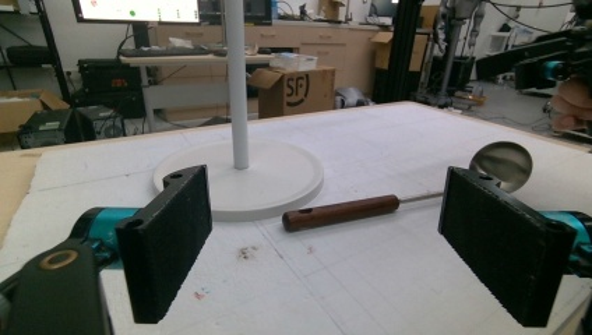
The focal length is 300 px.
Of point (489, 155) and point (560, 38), point (489, 155) is lower.
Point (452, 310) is 0.0 cm above the work surface.
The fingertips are 12.5 cm off the work surface.
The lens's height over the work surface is 17.9 cm.
